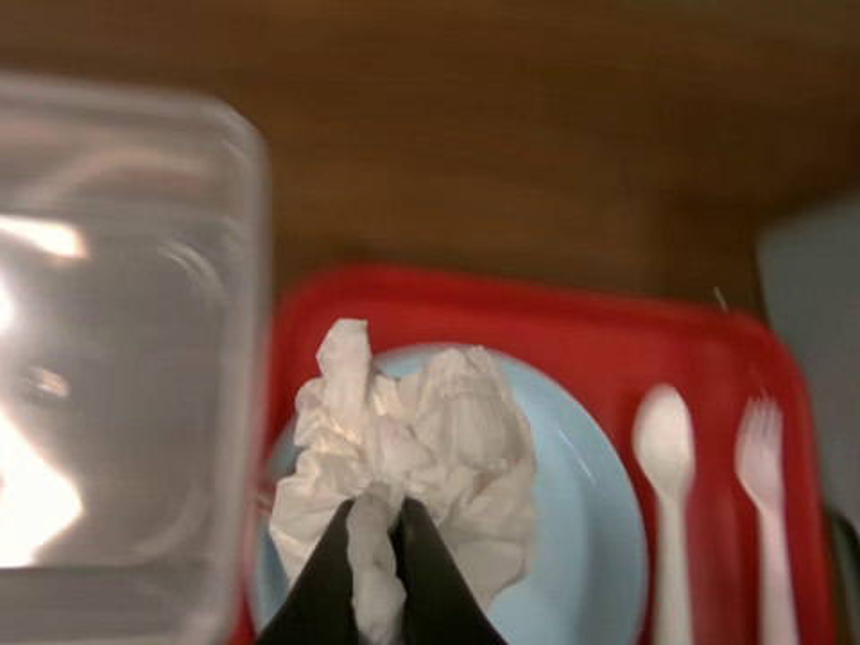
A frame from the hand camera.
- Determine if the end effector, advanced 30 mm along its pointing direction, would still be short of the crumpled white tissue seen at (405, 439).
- No.
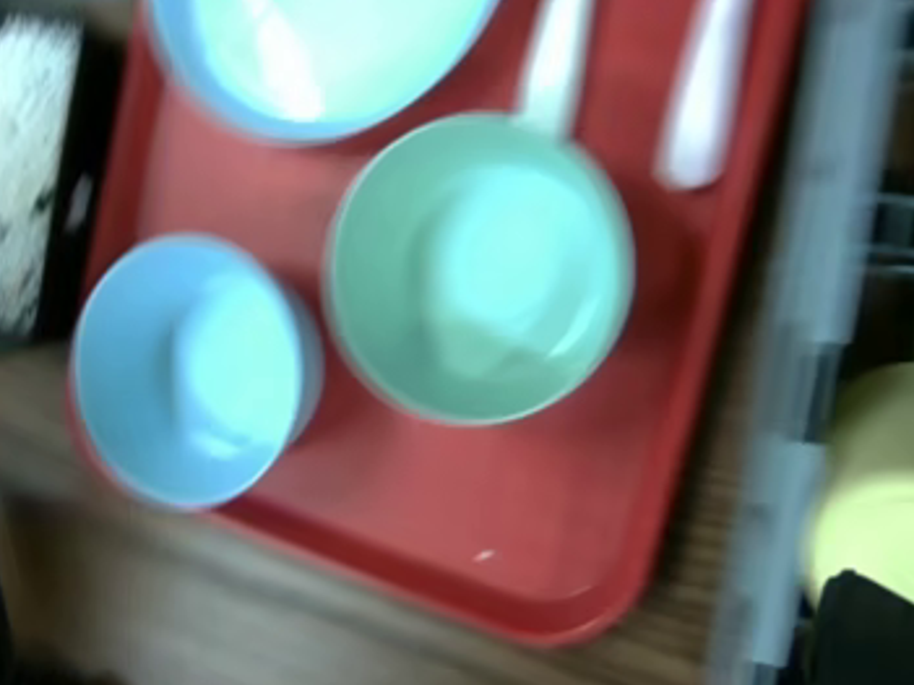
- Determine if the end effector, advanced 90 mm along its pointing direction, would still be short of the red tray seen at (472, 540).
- Yes.
